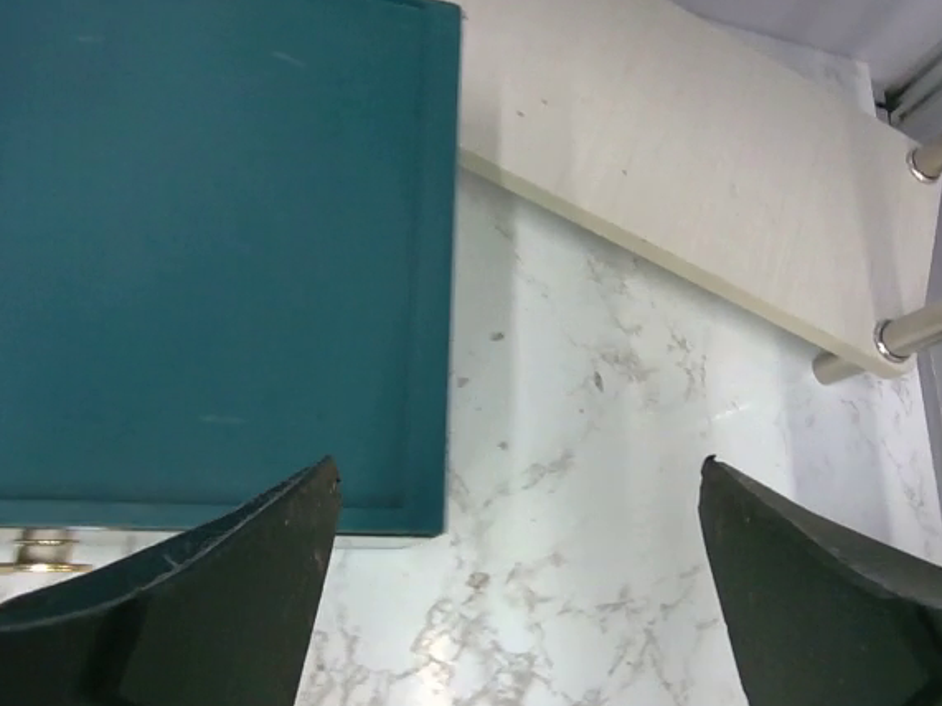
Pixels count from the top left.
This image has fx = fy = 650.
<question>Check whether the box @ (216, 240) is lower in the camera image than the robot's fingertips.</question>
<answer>No.</answer>
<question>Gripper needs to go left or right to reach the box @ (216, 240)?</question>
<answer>Left.</answer>
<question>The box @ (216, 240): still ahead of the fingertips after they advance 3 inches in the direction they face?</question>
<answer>Yes.</answer>
